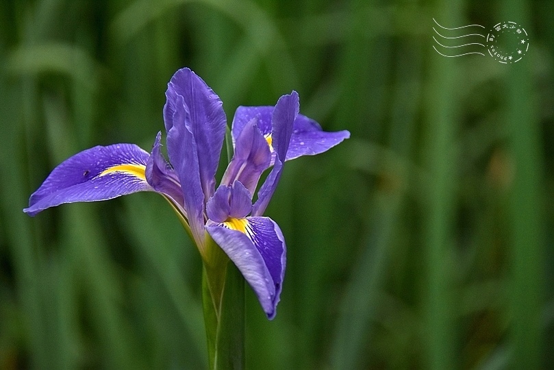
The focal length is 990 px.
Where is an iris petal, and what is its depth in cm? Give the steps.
Location: (194, 142)
Edge pixels: (187, 68), (200, 251)
Size in the image = √((200 − 187)² + (251 − 68)²) = 183 px
Real size ≈ 6.2 cm
Depth = focal length × real size ÷ size in the image = 990 × 6.2 ÷ 183 = 33.5 cm
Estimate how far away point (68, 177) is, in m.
0.342
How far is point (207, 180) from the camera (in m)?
0.337
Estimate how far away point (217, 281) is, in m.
0.320
